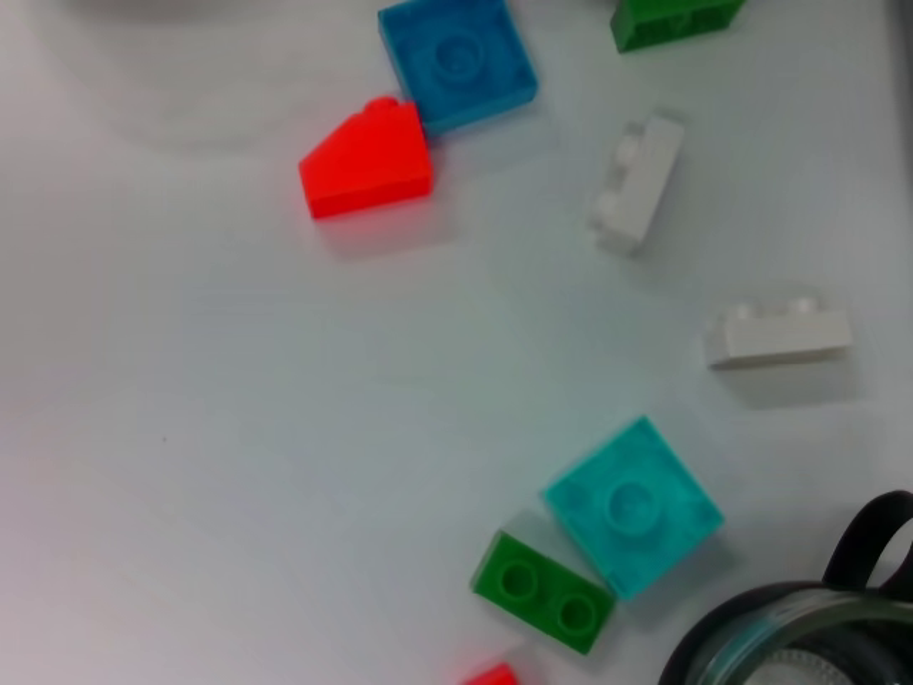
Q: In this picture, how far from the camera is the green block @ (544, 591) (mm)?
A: 207 mm
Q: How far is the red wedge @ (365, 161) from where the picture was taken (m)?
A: 0.219 m
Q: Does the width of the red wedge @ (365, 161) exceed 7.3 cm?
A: no
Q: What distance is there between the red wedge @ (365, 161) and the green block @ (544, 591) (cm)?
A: 11.5 cm
